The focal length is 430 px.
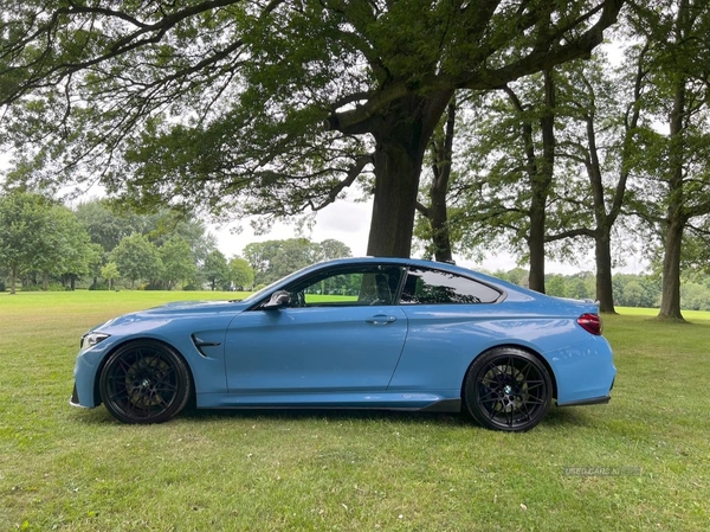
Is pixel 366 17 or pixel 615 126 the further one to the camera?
pixel 615 126

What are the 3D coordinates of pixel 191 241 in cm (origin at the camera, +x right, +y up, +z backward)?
(-2886, 438, -7550)

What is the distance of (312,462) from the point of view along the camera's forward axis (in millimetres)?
2781

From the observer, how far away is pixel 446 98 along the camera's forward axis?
9.08m

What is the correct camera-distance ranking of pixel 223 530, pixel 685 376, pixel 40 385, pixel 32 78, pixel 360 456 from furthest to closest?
pixel 32 78
pixel 685 376
pixel 40 385
pixel 360 456
pixel 223 530

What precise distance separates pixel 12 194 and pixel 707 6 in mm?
16012

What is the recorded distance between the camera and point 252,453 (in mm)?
2926

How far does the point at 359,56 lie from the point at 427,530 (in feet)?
23.8

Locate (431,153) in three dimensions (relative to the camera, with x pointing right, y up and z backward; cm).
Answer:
(315, 464, -1770)

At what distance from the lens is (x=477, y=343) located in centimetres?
356

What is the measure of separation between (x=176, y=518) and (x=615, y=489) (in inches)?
97.1

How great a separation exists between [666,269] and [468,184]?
9089mm

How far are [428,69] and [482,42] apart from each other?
824mm

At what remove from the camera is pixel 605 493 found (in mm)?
2486

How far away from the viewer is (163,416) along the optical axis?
11.6ft

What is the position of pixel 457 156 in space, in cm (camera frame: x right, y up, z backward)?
(479, 509, -2006)

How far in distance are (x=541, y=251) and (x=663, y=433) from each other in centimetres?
1497

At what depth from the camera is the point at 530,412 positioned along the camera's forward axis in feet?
11.6

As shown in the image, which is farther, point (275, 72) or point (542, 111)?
point (542, 111)

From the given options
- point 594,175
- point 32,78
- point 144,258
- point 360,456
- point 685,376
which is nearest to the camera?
point 360,456

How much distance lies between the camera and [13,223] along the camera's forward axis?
44.4 meters

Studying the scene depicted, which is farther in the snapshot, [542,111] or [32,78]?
[542,111]

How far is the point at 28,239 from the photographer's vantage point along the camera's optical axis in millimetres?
45219
